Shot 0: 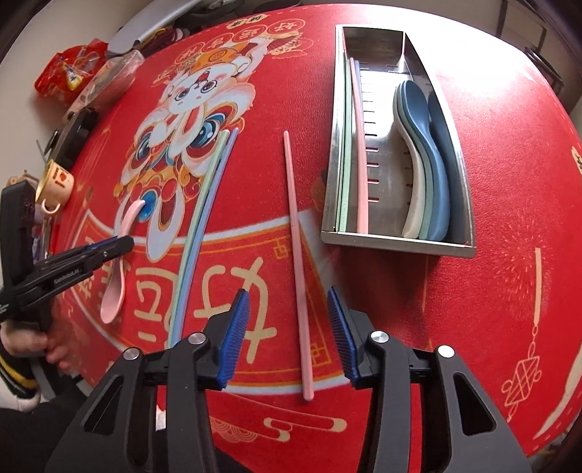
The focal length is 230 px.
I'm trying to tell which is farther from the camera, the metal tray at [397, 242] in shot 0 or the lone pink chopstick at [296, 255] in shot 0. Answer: The lone pink chopstick.
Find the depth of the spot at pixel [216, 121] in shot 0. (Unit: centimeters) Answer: 23.1 cm.
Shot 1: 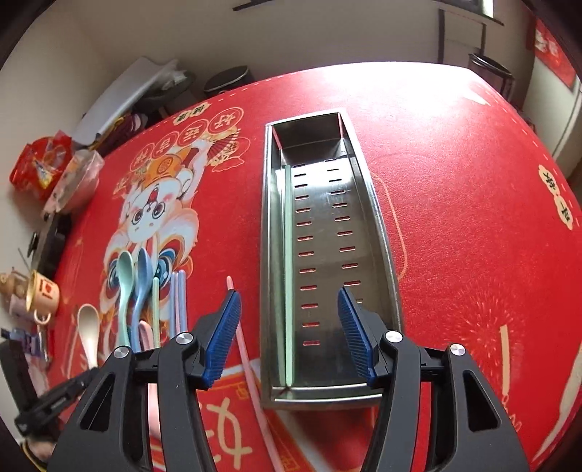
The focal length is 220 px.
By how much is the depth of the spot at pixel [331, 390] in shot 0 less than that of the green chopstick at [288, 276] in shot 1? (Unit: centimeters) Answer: 6.0 cm.
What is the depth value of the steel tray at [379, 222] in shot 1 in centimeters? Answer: 15.7 cm.
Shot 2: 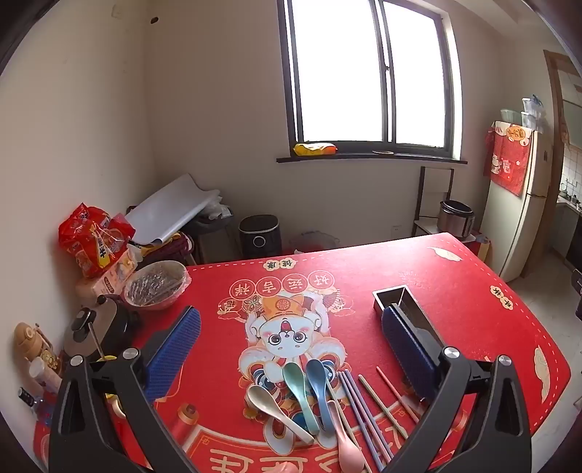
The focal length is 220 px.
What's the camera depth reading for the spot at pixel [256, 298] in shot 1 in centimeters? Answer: 19.9 cm.
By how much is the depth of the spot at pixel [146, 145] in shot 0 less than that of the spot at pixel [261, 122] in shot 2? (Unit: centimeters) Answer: 88.6 cm.
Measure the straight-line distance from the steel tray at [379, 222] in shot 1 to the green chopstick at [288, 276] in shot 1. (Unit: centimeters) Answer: 8.9 cm.
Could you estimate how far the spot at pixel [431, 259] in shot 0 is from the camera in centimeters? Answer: 14.4 cm.
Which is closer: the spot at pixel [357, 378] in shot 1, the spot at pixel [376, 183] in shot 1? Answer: The spot at pixel [357, 378] in shot 1.
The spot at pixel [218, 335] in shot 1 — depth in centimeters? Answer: 8.2 cm.
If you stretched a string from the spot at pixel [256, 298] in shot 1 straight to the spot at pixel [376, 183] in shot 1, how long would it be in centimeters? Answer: 16.8 cm.
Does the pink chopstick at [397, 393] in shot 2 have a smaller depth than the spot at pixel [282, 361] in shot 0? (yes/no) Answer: No.
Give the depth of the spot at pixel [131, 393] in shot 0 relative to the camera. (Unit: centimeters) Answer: 4.4 cm.
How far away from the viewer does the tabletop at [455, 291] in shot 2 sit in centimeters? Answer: 49.4 cm.
